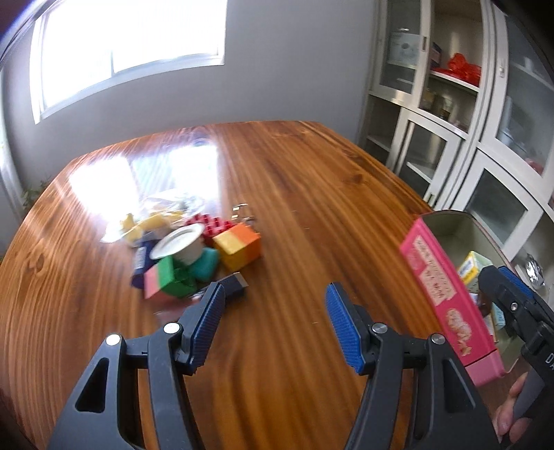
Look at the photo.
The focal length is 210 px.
**Is the surface at [345, 97] at less than 900 millimetres from the camera?
(A) Yes
(B) No**
(B)

**What distance separates the orange-yellow block near [238, 246] from the red brick near [211, 224]?
(A) 13 millimetres
(B) 55 millimetres
(C) 113 millimetres
(D) 27 millimetres**
(B)

**Find the depth of the red brick near [211, 224].
(A) 242 millimetres
(B) 87 millimetres
(C) 145 millimetres**
(A)

**Check which of the wooden table near [294, 194] and the black stick near [234, 281] is farther from the camera.
(A) the wooden table
(B) the black stick**
(A)

**the camera and the white cup near [179, 243] more than 300 millimetres apart?
(A) Yes
(B) No**
(B)

**Quick check: how far is the black stick near [234, 281] from the surface at [381, 254]?
(A) 344 millimetres
(B) 105 millimetres
(C) 190 millimetres
(D) 623 millimetres**
(C)

**Tell me the distance between the green-pink block near [164, 278] and the white cup near [179, 243].
(A) 22 millimetres
(B) 45 millimetres**
(B)

